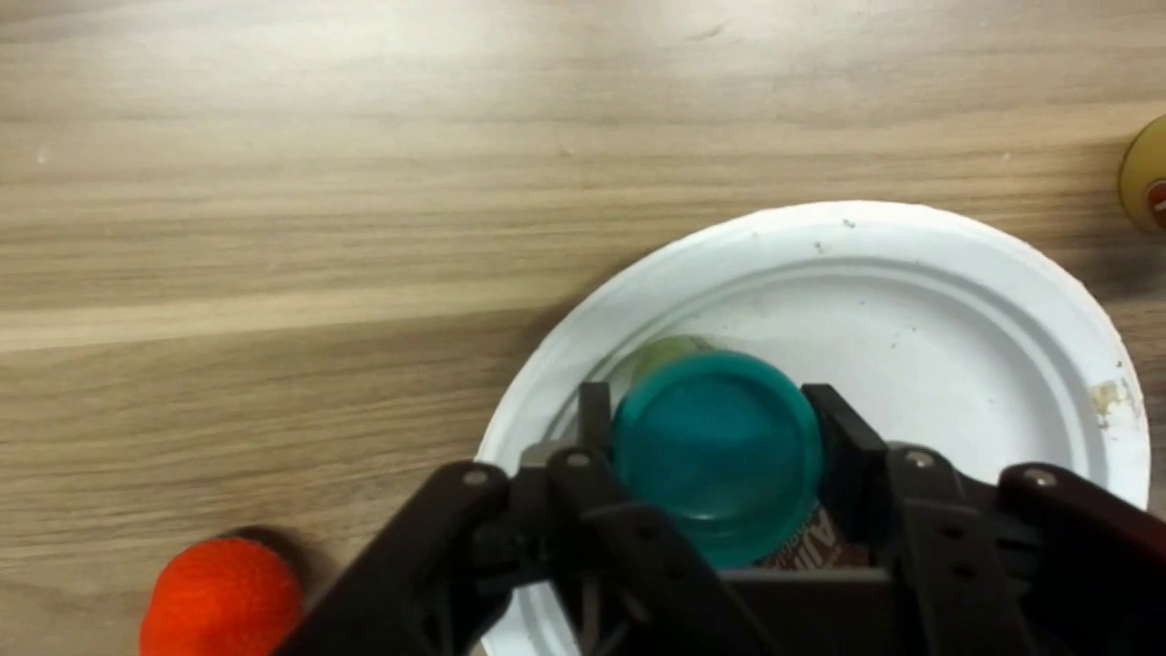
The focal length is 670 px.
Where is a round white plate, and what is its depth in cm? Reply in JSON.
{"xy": [888, 299], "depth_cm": 20.6}
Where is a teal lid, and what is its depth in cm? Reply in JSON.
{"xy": [714, 425], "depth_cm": 16.1}
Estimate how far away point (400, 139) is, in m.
0.194
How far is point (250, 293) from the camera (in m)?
0.203
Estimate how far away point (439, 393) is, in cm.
21.3
